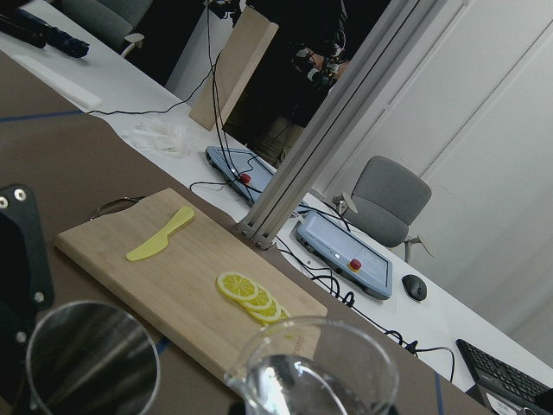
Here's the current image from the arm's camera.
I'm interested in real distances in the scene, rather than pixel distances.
Q: How far does the point at (437, 333) sit from the point at (514, 134)? Use a full sentence.
A: From the point at (514, 134) to the point at (437, 333) it is 1.69 metres.
Q: Let me know the depth of the point at (479, 290). Tell me briefly.
A: The depth at the point at (479, 290) is 2.61 metres.
Q: Find which of the point at (136, 88) and the point at (514, 134) lies farther from the camera. Use a full sentence.
A: Ranking the point at (136, 88) and the point at (514, 134) by depth, the farther comes out as the point at (514, 134).
Q: Tell me the distance between the point at (312, 73) and the point at (250, 221). Use a full sentence.
A: The actual distance between the point at (312, 73) and the point at (250, 221) is close to 0.90 metres.
Q: Does the point at (250, 221) or the point at (312, 73) sit farther from the camera? Use a full sentence.
A: Depth comparison of the point at (250, 221) and the point at (312, 73): the farther is the point at (312, 73).
Q: At what distance from the camera does the point at (437, 333) appear? Tell me briefly.
A: The depth of the point at (437, 333) is 1.08 metres.
Q: What's the camera's distance to the point at (109, 325)? Use a full sentence.
A: The camera sees the point at (109, 325) at a depth of 0.16 metres.
